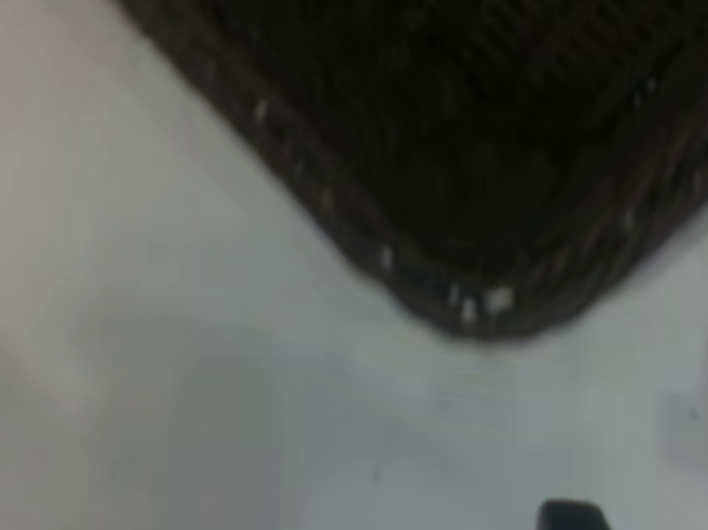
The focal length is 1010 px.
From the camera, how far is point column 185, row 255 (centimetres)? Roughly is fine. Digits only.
38
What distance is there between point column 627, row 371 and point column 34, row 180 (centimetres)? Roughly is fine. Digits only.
23
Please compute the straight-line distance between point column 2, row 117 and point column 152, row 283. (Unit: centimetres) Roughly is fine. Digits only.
9
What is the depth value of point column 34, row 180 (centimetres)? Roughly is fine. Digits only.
40
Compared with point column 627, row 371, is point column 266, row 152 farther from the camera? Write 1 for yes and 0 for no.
0
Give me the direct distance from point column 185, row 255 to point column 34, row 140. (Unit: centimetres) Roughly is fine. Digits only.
8
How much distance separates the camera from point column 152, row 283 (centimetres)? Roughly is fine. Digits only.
38
